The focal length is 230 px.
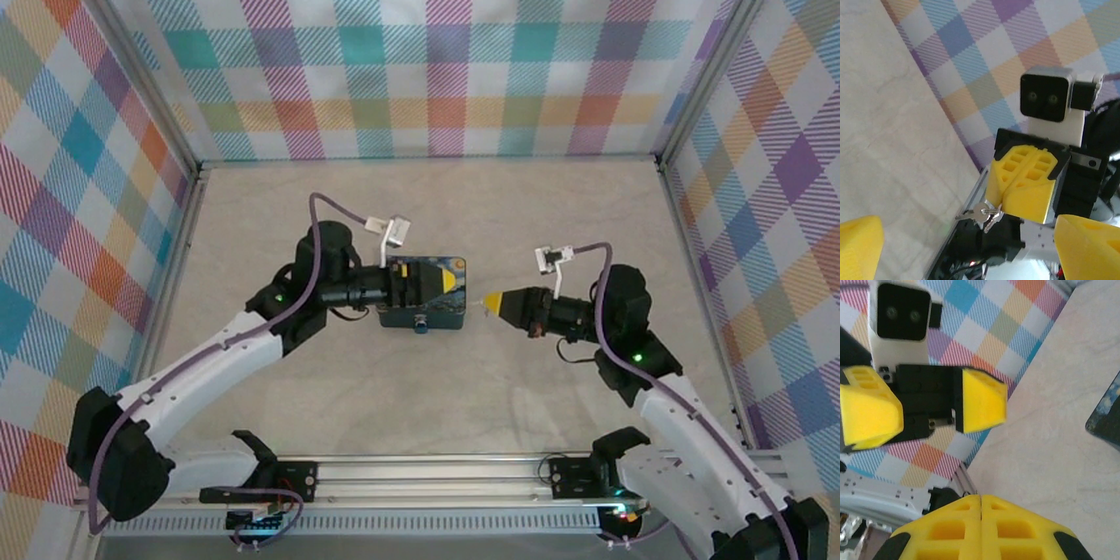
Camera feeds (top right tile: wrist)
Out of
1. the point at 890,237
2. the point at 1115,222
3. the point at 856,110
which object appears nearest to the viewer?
the point at 1115,222

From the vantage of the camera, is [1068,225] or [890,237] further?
[890,237]

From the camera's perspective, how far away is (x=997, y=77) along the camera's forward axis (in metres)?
0.667

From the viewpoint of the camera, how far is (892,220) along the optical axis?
1.269 ft

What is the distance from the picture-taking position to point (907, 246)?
392 millimetres

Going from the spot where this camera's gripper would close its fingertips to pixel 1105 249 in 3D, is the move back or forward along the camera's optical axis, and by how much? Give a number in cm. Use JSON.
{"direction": "back", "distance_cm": 2.7}

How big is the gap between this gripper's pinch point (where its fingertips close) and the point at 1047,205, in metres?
0.083

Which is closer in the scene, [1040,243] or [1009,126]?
[1040,243]

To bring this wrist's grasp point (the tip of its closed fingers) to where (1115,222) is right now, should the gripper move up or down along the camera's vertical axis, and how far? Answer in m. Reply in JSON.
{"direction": "down", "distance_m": 0.074}

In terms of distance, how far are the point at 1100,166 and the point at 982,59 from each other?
532mm

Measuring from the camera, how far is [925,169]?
51.0 centimetres

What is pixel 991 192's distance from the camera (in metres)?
0.166

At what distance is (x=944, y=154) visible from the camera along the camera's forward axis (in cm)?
59.8

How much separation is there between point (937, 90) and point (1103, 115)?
558mm

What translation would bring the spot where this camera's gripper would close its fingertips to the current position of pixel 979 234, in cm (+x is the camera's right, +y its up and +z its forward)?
(0.4, -15.8, 37.7)

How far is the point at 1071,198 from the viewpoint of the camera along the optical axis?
0.209m

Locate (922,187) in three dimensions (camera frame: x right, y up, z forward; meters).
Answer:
(-0.122, -0.102, 0.483)

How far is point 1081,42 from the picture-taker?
1.909 feet

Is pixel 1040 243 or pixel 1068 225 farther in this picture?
pixel 1040 243

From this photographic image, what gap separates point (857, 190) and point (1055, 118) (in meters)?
0.316

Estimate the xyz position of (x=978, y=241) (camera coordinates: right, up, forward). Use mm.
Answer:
(-4, -202, 455)

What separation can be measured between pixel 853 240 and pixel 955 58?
669 millimetres

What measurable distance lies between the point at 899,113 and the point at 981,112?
11.07 inches

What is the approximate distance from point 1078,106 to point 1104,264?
153mm

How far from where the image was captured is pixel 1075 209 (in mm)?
204

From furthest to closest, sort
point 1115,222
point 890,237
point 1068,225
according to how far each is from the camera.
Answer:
point 890,237 → point 1115,222 → point 1068,225

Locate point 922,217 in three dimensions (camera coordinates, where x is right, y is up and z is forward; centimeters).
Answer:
(-11.5, -15.5, 44.7)
